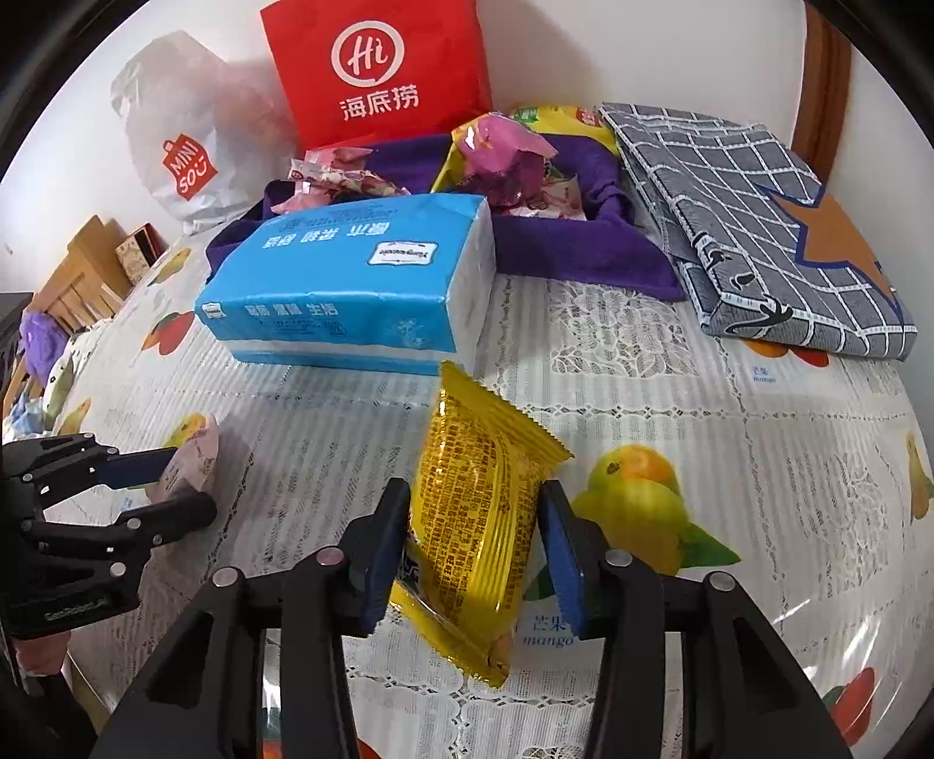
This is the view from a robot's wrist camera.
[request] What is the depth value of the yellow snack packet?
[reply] 3.6 inches.
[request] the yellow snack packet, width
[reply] 1.4 inches.
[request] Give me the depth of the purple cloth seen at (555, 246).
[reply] 7.4 inches.
